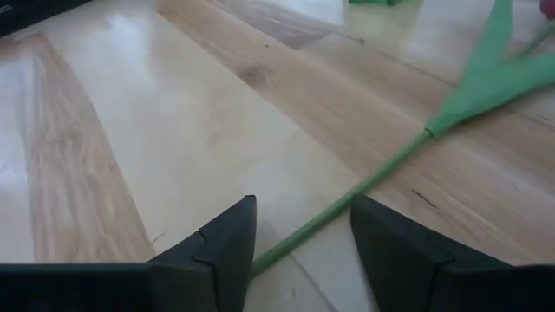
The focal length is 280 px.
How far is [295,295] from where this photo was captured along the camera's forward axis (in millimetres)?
88

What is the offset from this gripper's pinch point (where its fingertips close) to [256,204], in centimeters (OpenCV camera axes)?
(-1.9, 0.0, -0.1)

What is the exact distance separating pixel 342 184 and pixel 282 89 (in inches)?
2.53

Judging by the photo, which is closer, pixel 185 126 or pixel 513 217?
pixel 513 217

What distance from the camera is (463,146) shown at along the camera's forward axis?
110 mm

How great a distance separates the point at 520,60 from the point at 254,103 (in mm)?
125

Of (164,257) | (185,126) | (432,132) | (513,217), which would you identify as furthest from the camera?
(185,126)

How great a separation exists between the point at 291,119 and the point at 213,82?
0.055 m

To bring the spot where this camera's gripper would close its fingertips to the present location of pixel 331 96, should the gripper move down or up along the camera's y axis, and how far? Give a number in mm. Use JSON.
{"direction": "up", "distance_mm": 48}

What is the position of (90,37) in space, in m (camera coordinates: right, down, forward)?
(-0.145, -0.092, 0.215)

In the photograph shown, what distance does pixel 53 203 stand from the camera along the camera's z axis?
4.69 inches

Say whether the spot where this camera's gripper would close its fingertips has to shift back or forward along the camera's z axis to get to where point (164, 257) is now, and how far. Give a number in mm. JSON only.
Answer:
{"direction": "back", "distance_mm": 49}

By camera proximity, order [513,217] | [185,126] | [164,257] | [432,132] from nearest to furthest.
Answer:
[164,257]
[513,217]
[432,132]
[185,126]

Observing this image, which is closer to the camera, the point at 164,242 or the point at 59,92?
the point at 164,242

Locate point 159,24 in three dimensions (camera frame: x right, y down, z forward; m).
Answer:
(-0.091, -0.101, 0.213)

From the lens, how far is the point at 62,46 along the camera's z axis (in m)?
0.213

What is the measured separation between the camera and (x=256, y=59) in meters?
0.167

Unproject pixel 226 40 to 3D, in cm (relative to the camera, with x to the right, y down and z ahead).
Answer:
(-3.4, -7.7, 18.5)

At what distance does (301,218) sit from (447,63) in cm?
11.1

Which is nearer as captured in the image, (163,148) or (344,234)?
(344,234)

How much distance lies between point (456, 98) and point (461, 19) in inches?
3.17

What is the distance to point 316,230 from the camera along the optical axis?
10.0cm

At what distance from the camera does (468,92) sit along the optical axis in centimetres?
12.0

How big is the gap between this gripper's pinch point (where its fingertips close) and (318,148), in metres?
0.025

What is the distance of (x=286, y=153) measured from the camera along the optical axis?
12.0cm

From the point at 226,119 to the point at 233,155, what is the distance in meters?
0.024

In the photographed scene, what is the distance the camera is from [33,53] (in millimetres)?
215
